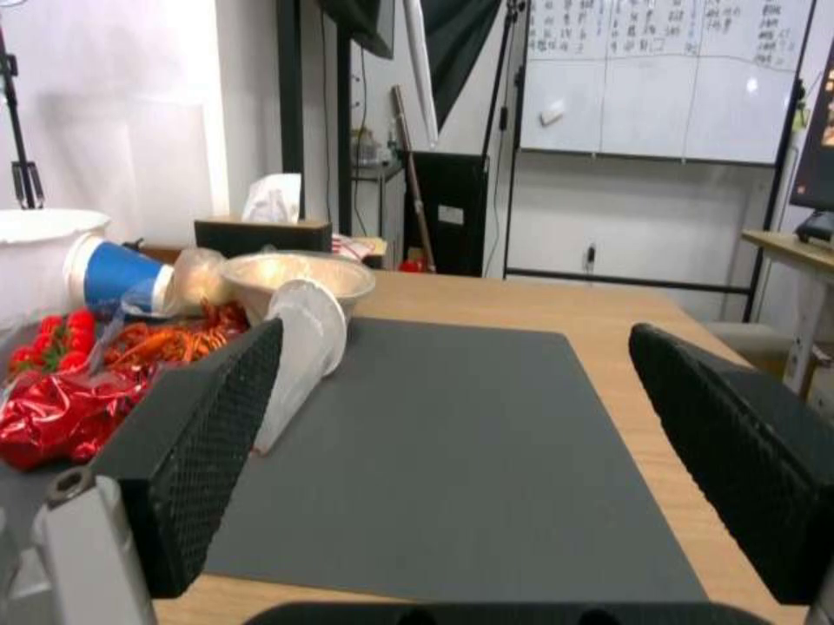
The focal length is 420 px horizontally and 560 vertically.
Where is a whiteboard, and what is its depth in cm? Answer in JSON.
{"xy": [660, 78], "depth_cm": 230.3}
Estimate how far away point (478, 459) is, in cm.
35.3
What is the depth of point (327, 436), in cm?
37.5
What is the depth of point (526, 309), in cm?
67.7
